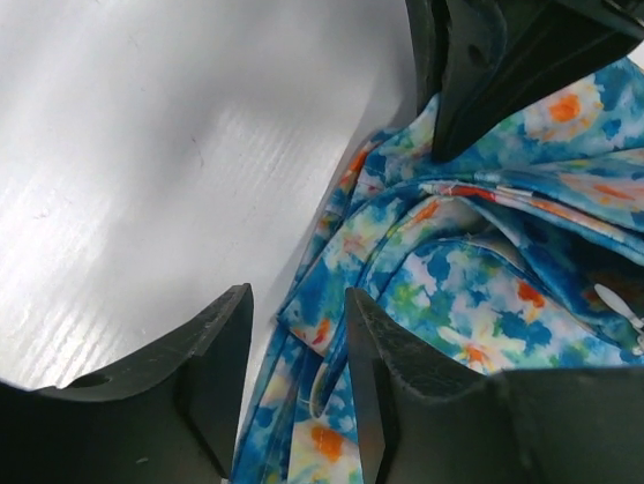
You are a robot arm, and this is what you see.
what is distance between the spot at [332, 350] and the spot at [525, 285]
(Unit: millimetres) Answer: 91 millimetres
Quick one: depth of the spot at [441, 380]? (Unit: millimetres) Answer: 73 millimetres
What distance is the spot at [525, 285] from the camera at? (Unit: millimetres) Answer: 197 millimetres
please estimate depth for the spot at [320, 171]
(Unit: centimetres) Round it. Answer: 18 centimetres
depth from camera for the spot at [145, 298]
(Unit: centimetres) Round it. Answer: 17 centimetres
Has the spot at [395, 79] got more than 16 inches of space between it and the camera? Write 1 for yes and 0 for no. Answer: 0
